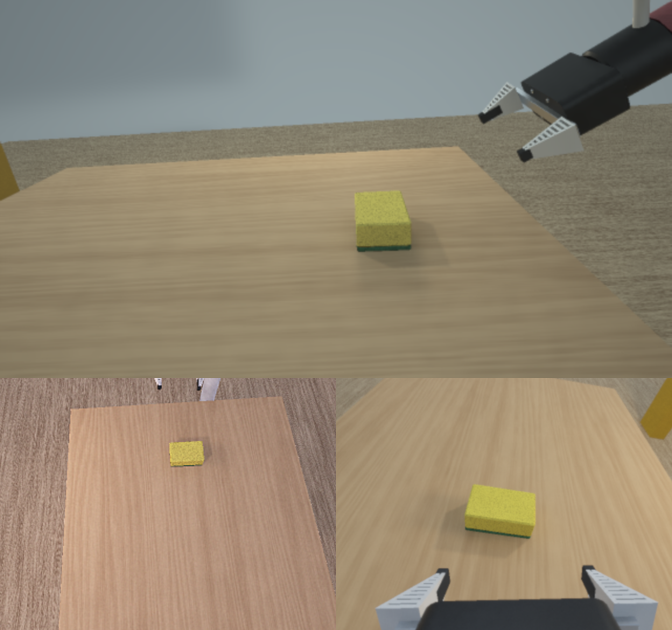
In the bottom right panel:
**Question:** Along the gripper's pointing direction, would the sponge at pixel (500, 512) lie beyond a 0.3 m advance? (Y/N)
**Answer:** N.

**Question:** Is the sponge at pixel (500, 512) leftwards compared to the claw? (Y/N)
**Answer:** Y.

